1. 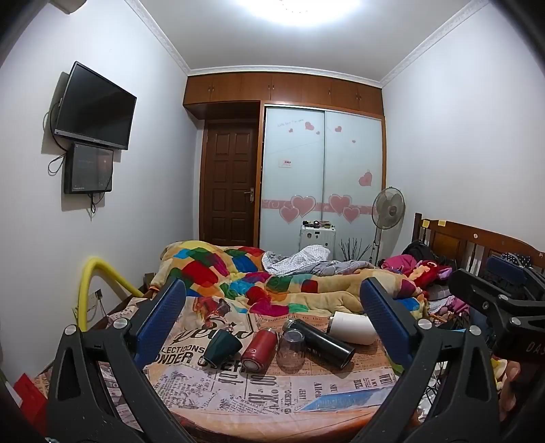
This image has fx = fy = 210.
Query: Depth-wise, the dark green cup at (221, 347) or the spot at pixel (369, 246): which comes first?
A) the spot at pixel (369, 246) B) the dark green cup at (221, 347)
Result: B
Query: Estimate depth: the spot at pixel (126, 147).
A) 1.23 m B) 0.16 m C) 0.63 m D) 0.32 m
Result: A
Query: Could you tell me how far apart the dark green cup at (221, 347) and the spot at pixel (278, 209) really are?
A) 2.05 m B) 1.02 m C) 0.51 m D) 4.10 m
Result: A
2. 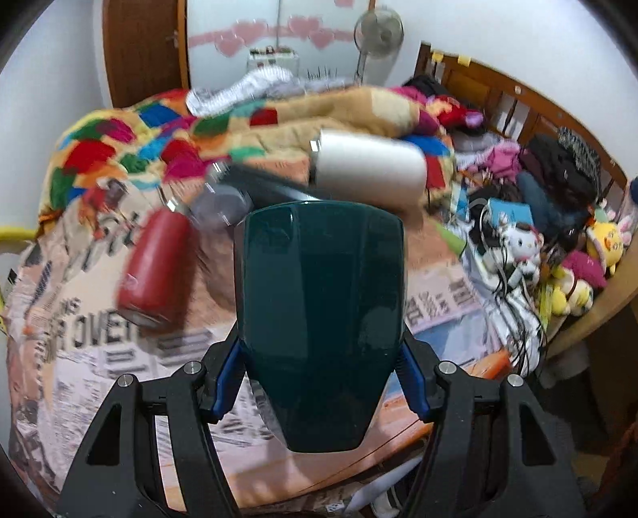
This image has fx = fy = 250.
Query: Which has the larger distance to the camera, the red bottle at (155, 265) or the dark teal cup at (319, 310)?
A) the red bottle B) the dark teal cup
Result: A
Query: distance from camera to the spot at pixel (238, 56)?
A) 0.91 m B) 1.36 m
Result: B
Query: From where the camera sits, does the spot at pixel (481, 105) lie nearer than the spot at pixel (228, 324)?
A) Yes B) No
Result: B
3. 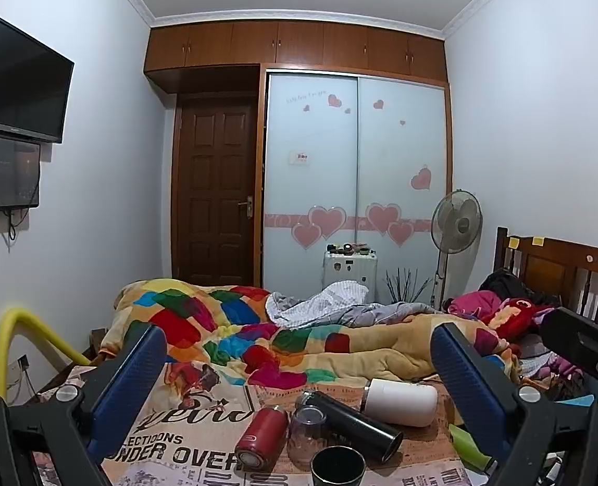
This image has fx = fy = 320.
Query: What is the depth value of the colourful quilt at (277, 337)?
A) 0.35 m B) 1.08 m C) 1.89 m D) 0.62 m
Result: B
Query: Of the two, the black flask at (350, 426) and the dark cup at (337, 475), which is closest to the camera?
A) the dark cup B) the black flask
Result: A
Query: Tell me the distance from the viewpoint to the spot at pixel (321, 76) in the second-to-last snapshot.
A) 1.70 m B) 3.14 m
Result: A
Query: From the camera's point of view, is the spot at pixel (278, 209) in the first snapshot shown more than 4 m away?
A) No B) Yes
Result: A
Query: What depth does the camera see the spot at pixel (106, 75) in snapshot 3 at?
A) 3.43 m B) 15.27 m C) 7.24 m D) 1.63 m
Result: D
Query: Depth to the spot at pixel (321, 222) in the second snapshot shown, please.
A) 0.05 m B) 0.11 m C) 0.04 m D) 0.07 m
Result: D
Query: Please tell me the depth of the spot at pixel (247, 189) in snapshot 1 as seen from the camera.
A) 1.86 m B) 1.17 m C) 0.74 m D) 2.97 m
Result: D
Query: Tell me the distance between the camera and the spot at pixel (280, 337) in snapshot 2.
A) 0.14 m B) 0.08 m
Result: B
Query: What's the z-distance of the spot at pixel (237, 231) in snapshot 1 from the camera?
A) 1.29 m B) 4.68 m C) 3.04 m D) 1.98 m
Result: C
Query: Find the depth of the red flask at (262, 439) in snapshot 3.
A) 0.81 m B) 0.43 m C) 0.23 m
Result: B
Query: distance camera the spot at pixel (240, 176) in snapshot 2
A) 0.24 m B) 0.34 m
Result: A
